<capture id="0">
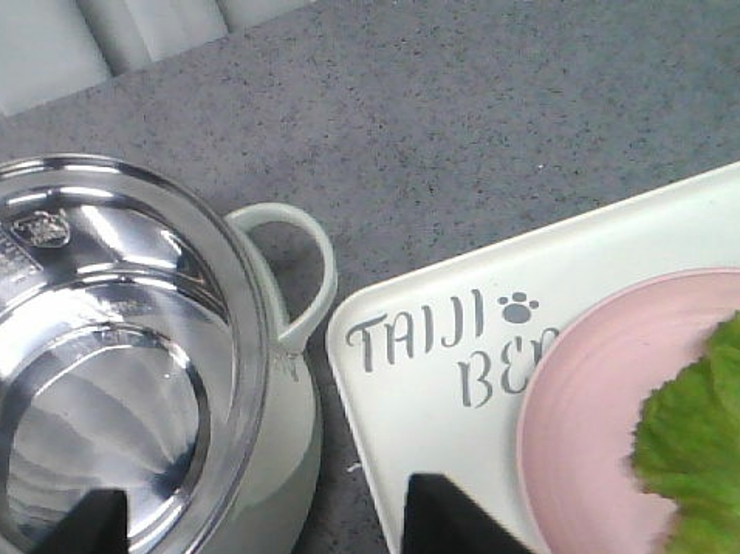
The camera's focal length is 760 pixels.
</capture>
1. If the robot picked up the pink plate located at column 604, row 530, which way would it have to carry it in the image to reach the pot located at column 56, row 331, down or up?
Up
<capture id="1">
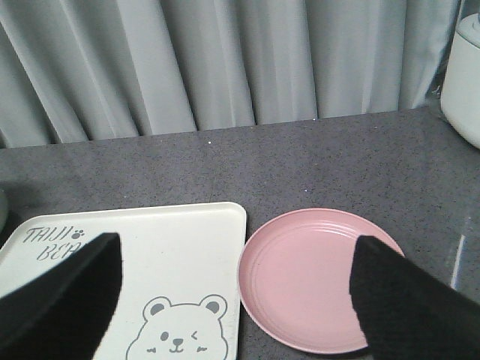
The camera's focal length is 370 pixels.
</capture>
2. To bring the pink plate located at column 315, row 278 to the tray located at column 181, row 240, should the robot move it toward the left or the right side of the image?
Left
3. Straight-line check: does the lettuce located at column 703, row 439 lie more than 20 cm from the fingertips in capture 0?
Yes
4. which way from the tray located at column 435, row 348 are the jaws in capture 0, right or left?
Left
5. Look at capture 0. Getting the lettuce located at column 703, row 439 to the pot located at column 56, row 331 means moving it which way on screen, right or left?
Left
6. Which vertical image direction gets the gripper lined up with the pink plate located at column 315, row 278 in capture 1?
Down
